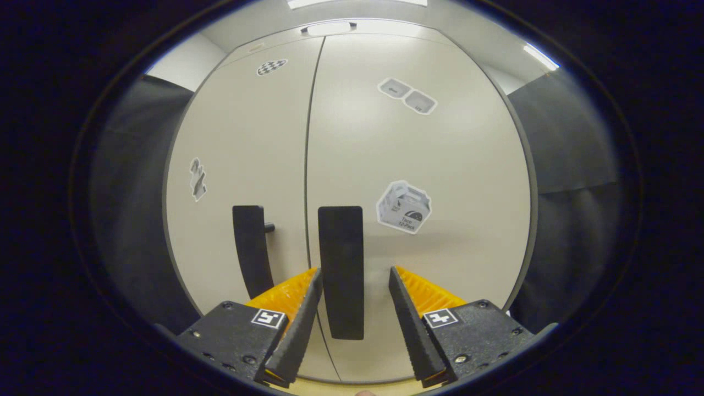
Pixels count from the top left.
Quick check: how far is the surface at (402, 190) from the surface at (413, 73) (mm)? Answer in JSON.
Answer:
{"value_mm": 155}
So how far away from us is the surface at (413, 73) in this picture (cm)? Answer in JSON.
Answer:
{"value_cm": 13.8}
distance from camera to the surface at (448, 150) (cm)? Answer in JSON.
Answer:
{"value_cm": 13.4}
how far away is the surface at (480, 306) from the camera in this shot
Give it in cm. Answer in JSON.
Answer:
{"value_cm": 5.2}
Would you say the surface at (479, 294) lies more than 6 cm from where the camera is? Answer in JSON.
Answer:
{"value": true}
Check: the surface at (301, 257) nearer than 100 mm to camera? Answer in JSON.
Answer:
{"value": false}
